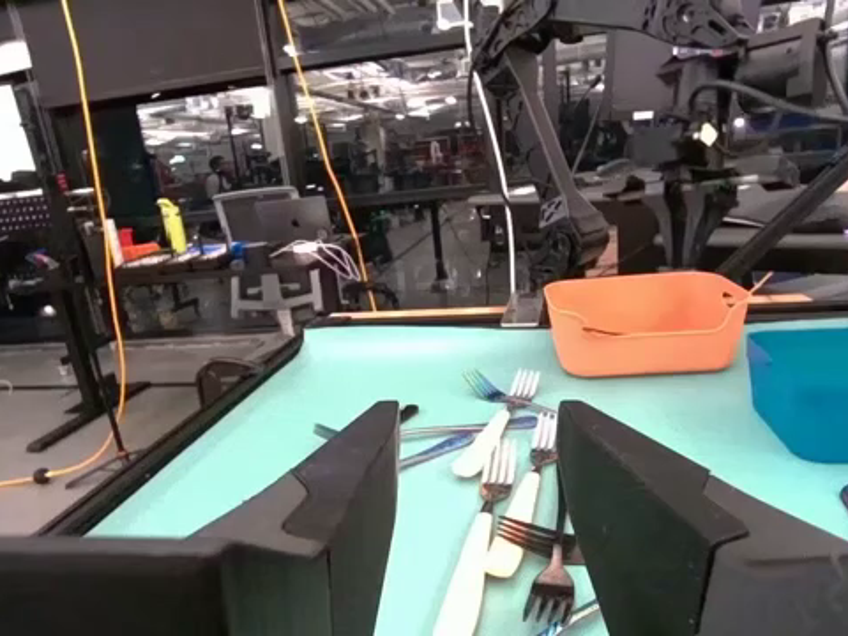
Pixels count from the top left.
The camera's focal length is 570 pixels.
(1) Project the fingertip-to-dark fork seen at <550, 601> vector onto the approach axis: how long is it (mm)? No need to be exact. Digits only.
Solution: 150
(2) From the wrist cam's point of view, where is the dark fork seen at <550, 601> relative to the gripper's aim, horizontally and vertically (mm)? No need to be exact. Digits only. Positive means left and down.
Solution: (-60, 199)
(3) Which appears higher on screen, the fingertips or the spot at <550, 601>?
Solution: the fingertips
